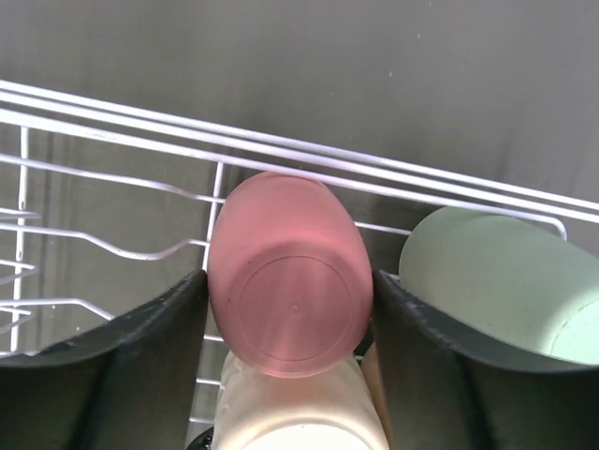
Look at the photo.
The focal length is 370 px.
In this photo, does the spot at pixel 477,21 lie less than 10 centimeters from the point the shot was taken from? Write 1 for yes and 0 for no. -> 0
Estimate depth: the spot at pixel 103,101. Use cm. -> 21.8 centimeters.
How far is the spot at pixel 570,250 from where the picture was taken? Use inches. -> 6.0 inches.
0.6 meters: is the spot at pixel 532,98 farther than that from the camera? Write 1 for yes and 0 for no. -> 0
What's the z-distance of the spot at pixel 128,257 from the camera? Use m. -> 0.239 meters.
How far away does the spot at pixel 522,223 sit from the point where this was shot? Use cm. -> 18.6 centimeters.
